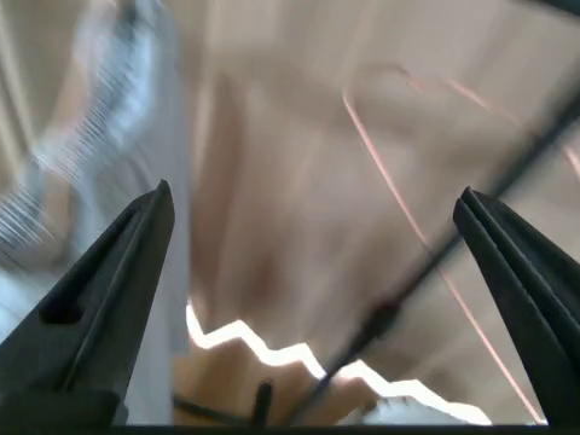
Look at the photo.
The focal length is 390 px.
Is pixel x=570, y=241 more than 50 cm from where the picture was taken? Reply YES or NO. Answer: YES
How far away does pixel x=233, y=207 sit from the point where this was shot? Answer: 77 cm
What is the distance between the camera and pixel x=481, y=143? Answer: 61 cm
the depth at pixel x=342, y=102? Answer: 58 cm
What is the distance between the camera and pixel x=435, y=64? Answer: 52 cm
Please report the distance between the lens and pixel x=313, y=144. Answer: 64 cm
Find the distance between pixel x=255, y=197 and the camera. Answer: 75 cm
